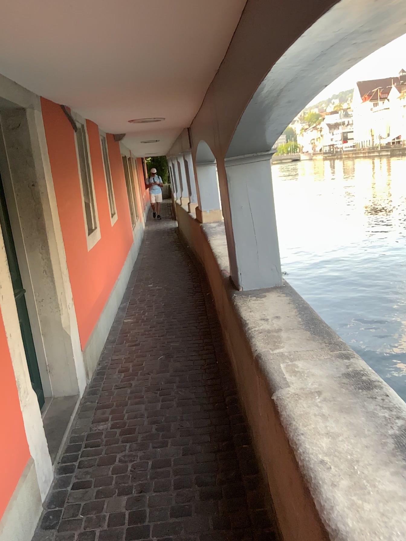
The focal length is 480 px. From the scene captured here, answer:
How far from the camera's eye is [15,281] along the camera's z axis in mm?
2351

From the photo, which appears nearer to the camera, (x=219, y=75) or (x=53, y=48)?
(x=53, y=48)

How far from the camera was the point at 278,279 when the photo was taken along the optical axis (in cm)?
317

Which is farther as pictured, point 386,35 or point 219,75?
point 219,75

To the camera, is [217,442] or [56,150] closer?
[217,442]

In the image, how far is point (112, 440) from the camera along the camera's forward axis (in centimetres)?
271

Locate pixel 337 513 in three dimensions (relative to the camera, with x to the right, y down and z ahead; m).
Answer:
(0.32, 0.57, 1.13)

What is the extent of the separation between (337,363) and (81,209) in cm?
261

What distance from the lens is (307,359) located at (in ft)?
6.61

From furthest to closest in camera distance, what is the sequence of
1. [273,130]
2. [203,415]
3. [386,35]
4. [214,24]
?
[203,415] → [273,130] → [214,24] → [386,35]

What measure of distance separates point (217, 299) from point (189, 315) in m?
0.56

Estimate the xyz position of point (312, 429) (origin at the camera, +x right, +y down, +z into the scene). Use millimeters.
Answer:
(339, 493, 1496)

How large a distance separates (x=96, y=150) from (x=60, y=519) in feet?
11.6

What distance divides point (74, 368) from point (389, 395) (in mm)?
2240

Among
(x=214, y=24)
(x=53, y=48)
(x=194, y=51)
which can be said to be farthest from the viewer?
(x=194, y=51)

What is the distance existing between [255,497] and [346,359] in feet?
2.45

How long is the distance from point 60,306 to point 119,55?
1693mm

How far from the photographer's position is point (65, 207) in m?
3.44

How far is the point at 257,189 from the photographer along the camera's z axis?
9.97 ft

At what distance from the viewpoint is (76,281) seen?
3.51 m

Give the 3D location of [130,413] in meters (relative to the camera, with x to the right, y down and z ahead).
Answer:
(-0.45, 0.89, 3.00)

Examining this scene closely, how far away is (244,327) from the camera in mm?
2560

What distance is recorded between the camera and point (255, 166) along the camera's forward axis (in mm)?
3008
